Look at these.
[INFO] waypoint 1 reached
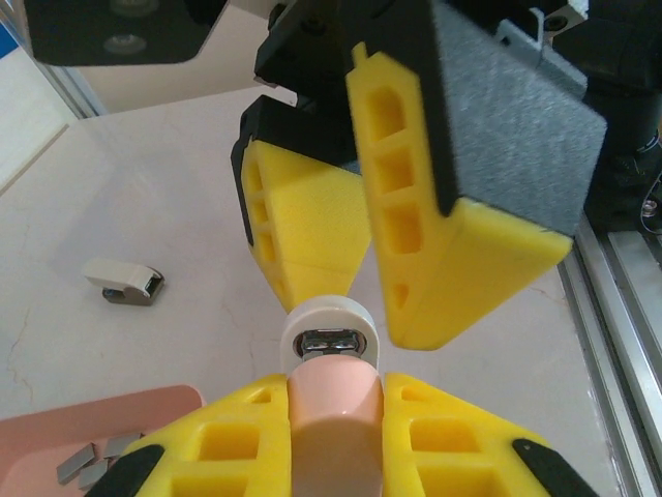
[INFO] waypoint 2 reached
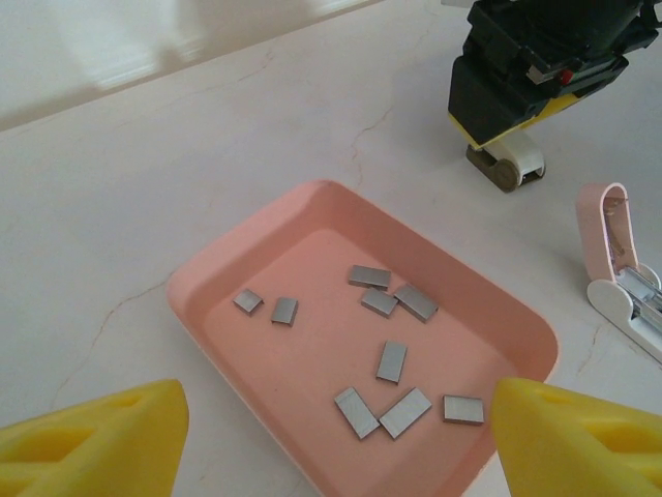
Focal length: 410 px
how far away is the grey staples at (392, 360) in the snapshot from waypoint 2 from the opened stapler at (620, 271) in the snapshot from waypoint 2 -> approximately 143 mm
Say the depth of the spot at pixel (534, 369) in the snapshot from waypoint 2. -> approximately 212 mm
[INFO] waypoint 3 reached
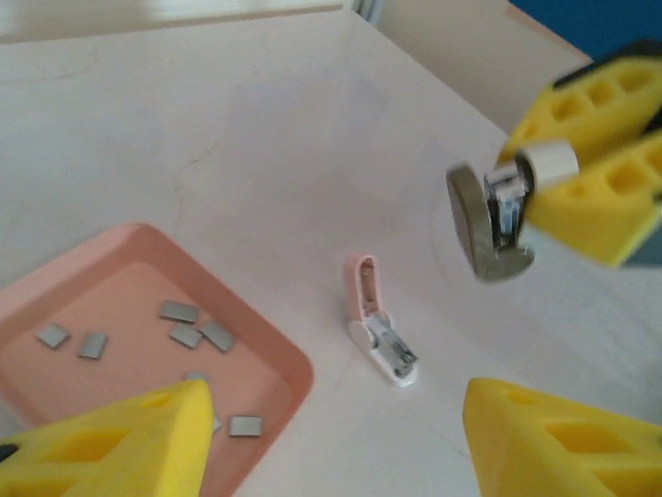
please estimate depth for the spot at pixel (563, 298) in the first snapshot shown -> approximately 274 mm
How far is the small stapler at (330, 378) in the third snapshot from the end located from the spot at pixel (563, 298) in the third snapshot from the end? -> approximately 247 mm
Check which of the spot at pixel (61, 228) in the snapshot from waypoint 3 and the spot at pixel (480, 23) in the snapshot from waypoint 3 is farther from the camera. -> the spot at pixel (480, 23) in the snapshot from waypoint 3
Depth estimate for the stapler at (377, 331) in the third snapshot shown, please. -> approximately 322 mm
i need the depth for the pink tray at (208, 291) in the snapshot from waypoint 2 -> approximately 255 mm
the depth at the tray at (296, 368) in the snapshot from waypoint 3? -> approximately 286 mm
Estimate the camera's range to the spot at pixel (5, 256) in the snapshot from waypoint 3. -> approximately 296 mm
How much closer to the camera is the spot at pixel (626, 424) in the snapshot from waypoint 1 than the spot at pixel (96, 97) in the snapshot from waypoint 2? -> 263 mm
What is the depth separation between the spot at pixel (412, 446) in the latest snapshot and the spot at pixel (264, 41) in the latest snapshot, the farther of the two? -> approximately 280 mm
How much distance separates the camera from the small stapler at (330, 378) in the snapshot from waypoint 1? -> approximately 84 mm
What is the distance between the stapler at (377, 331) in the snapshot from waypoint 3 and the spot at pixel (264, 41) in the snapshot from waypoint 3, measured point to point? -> approximately 461 mm
